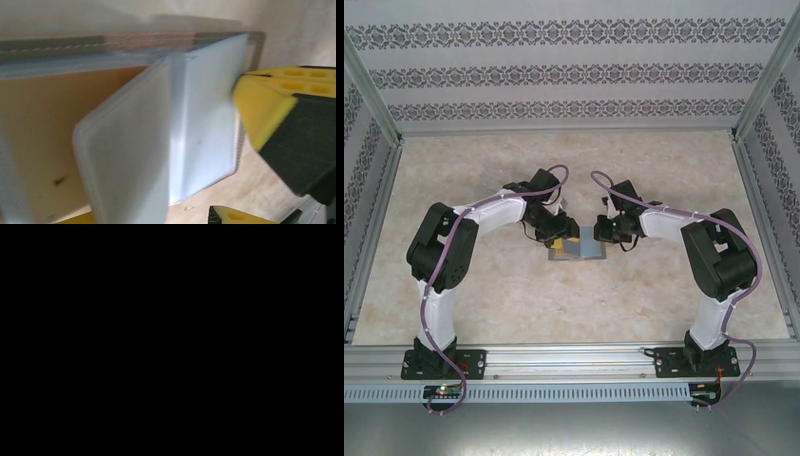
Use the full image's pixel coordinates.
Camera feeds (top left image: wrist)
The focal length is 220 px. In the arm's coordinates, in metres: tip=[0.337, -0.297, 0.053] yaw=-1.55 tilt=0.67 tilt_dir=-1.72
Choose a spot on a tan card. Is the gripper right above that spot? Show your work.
Tan card: pixel (41, 143)
Where the gripper would land: (145, 189)
Offset right in the picture ≈ -0.034 m
Offset up in the picture ≈ 0.035 m
Picture right, in the arm's axes = (cos(yaw), sin(yaw)) = (cos(-1.55), sin(-1.55)) = (0.021, -1.000)
Picture up, in the arm's axes = (-sin(yaw), cos(yaw)) = (1.000, 0.021)
Move = offset right × picture right + offset up × picture up = -0.034 × (0.021, -1.000) + 0.035 × (1.000, 0.021) = (0.034, 0.035) m
Target = tip + move = (0.337, -0.297) + (0.034, 0.035) = (0.371, -0.262) m
Distance to move = √(0.034² + 0.035²) = 0.049 m
Lined up (within 0.02 m)? 0.049 ≥ 0.02, so no
